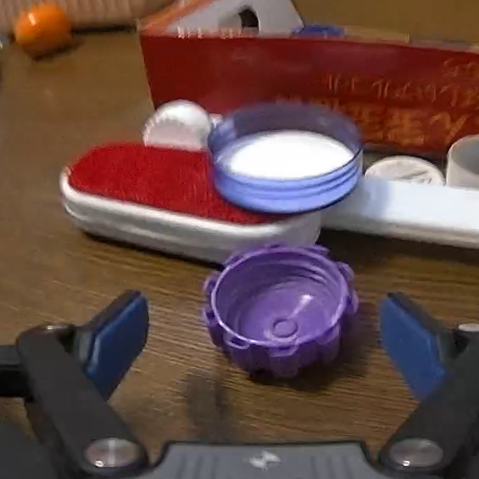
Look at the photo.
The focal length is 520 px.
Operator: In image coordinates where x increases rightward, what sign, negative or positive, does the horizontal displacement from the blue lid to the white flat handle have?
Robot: Positive
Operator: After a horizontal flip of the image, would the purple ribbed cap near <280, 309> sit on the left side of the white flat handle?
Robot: No
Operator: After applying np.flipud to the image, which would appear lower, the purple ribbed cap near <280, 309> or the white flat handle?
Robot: The white flat handle
